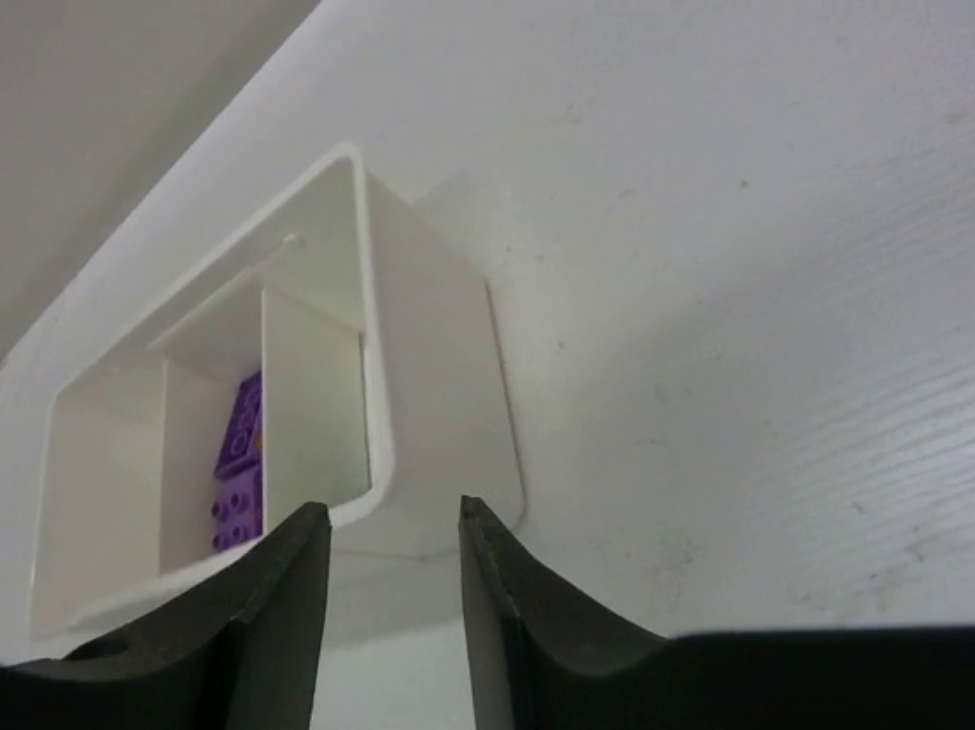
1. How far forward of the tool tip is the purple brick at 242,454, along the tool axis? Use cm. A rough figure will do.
13
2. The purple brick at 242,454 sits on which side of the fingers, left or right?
left
